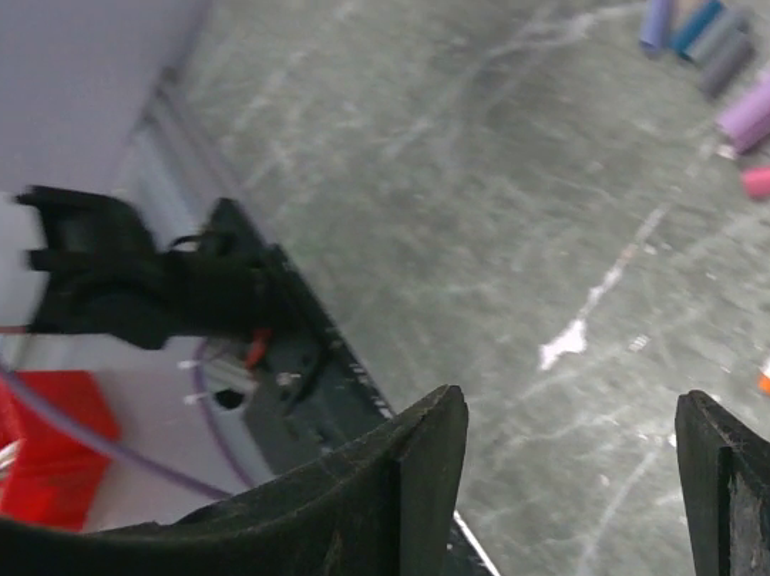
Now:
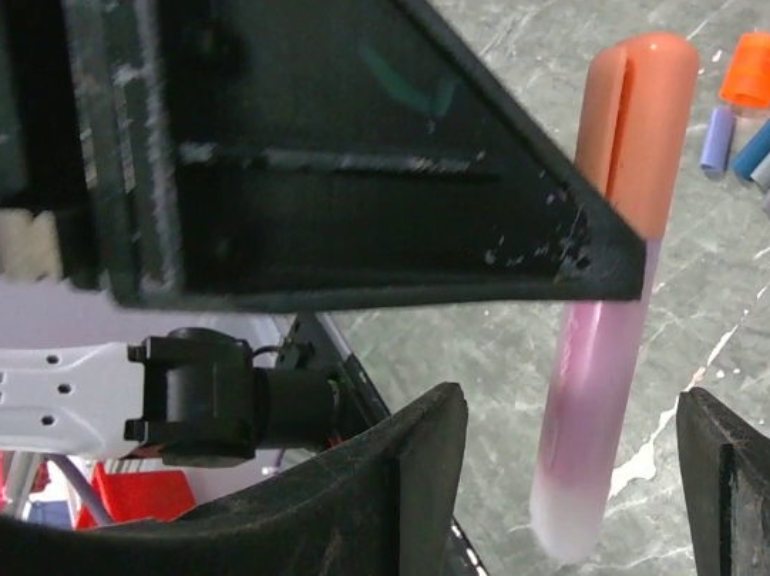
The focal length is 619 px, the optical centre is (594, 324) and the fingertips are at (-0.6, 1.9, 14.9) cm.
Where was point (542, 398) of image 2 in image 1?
[476, 280]
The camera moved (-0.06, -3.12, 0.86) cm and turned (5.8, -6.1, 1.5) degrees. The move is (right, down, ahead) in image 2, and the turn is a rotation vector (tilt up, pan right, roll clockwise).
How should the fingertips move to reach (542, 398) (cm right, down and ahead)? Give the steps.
Match in image 1: (476, 280)
Lens distortion: small
With the camera's turn undone = (476, 280) rotated by (-5.8, 6.1, -1.5) degrees = (543, 345)
Parallax in y = 345 - 398 = -53 px
Pixels from centre = 345 - 324 = 21 px
Depth = (focal length * move down - pixels from centre * move ahead) / parallax = (619 * (-3.12) - 21 * 0.86) / (-53) = (-1931.28 - 18.06) / (-53) = -1949.34 / (-53) = 36.8 cm
Right of the camera = (x - centre x) * depth / focal length = (542 - 594) * 36.8 / 619 = -3.1 cm
Down from the camera = (y - centre y) * depth / focal length = (398 - 324) * 36.8 / 619 = 4.4 cm
From the fingertips = (right, down, depth) - fingertips = (-3.1, 4.4, 36.8) - (-0.6, 1.9, 14.9) = (-2.5, 2.5, 21.9) cm
Between the fingers? no
